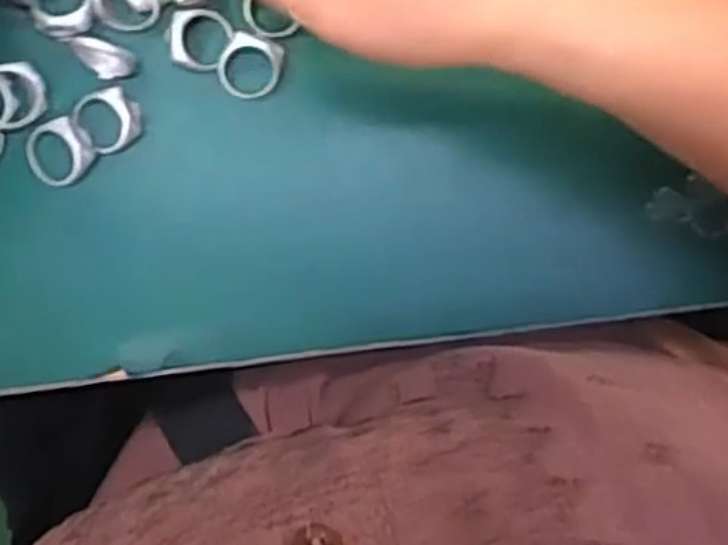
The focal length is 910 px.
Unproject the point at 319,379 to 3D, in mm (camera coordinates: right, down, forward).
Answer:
(-17, 42, 359)

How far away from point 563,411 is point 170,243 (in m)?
0.161

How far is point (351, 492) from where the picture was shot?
0.837 feet

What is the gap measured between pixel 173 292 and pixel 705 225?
8.20 inches

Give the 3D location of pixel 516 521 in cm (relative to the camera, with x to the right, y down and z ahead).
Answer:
(4.0, 6.4, 23.8)

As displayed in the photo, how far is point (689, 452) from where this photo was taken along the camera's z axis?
0.781 ft

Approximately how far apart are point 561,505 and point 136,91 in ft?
0.683

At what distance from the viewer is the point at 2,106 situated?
0.323 metres

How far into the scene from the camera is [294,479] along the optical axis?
26.3 centimetres

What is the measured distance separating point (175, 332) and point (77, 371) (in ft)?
0.123

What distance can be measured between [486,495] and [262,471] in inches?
2.67

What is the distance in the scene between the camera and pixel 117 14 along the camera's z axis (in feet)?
1.071

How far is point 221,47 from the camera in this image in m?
0.334

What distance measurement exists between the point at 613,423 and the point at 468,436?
0.134ft

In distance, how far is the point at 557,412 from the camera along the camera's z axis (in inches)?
10.09

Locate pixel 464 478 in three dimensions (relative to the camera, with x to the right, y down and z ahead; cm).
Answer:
(2.8, 5.6, 25.1)

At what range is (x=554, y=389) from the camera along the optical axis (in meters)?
0.266

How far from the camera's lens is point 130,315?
33.8 centimetres
